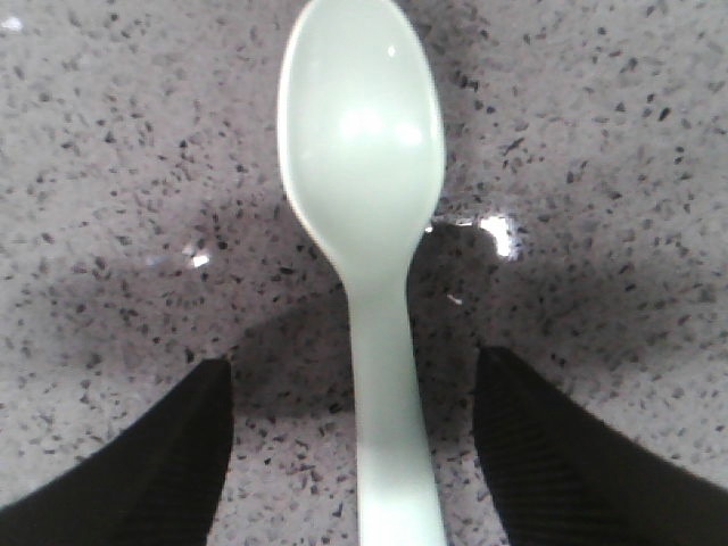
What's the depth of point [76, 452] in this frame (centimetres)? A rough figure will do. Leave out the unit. 15
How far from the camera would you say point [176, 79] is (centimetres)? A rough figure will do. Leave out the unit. 13
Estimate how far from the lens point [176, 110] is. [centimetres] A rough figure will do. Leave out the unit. 13
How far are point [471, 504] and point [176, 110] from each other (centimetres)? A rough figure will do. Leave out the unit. 12
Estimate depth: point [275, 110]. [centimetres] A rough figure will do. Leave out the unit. 13
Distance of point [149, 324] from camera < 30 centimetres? Yes
